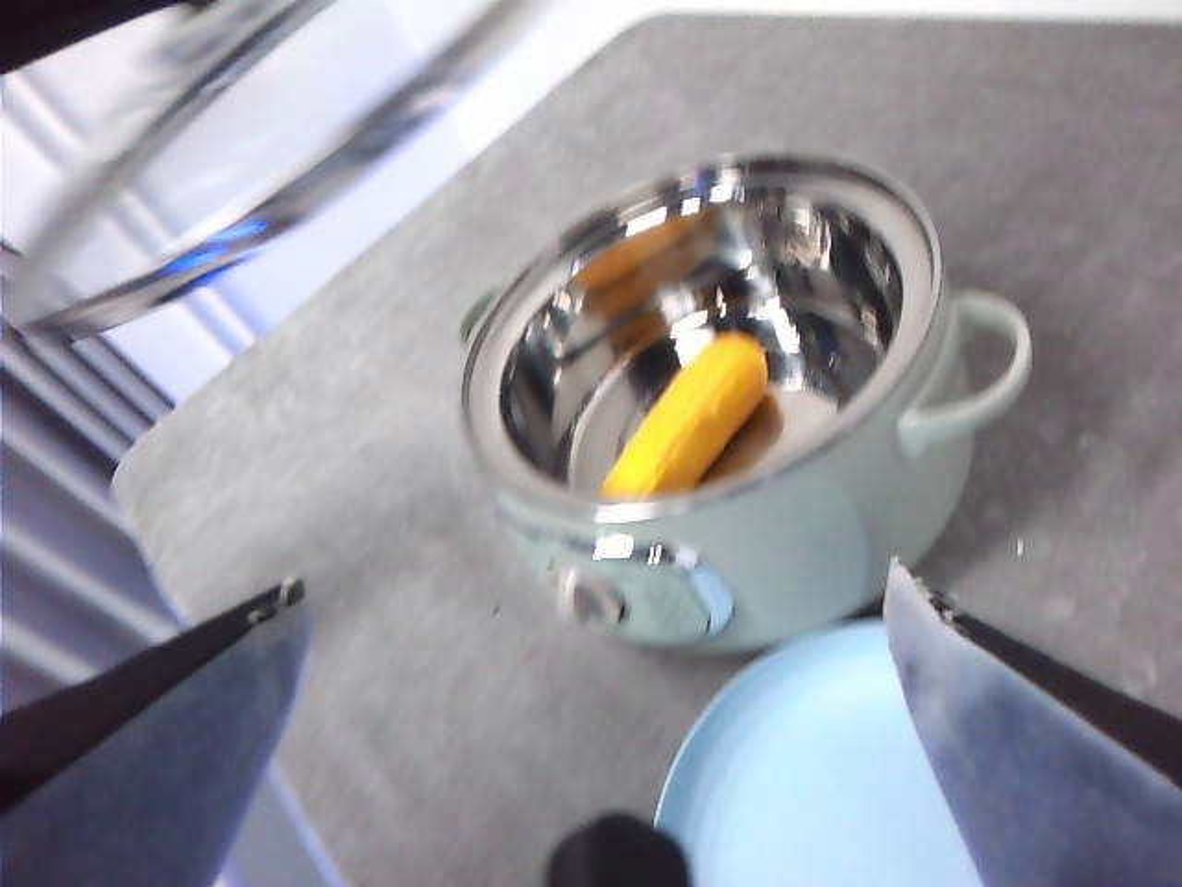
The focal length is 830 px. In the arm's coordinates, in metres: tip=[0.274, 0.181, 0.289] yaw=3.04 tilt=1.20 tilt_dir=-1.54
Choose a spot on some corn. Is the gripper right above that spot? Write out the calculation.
Corn: at (687, 414)
Where the gripper would land: below the picture
Offset right in the picture ≈ -0.015 m
Offset up in the picture ≈ 0.239 m
Picture right, in the arm's axes = (cos(yaw), sin(yaw)) = (cos(3.04), sin(3.04)) = (-0.995, 0.101)
Picture up, in the arm's axes = (-sin(yaw), cos(yaw)) = (-0.101, -0.995)
Move = offset right · picture right + offset up · picture up = -0.015 · (-0.995, 0.101) + 0.239 · (-0.101, -0.995) = (-0.009, -0.239) m
Goal = tip + move = (0.274, 0.181) + (-0.009, -0.239) = (0.265, -0.058) m
Length of the move = √((-0.009)² + (-0.239)²) = 0.239 m
Lined up (within 0.02 m)? 0.239 ≥ 0.02, so no
